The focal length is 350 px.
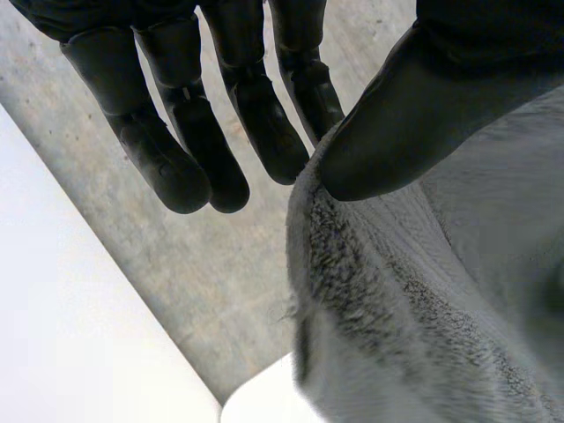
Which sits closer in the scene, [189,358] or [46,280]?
[46,280]

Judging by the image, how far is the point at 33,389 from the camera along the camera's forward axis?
36.9cm

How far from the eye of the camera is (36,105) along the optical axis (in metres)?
0.615

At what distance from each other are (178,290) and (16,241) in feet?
0.886

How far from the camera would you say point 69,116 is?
61.9 centimetres

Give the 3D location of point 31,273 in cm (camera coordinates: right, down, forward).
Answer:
(-33.2, 7.8, 45.3)

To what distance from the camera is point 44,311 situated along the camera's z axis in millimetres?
436

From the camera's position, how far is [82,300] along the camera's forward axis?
50.7 centimetres

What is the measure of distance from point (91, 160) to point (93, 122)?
0.070m

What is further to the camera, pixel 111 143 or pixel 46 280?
pixel 111 143

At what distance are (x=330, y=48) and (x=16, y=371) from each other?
65.9 cm

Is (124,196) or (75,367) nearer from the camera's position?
(75,367)

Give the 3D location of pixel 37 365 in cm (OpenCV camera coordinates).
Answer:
(-27.8, 17.1, 38.8)

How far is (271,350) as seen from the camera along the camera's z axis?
2.180ft

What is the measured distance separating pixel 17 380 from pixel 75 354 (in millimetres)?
82

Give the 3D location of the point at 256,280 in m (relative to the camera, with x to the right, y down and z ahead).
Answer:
(-0.049, 0.125, 0.655)

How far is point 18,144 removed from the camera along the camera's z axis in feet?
1.939

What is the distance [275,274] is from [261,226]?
0.310 feet

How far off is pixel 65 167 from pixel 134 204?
0.140 m

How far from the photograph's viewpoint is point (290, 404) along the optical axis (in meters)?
0.510

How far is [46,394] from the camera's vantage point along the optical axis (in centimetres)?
37.9
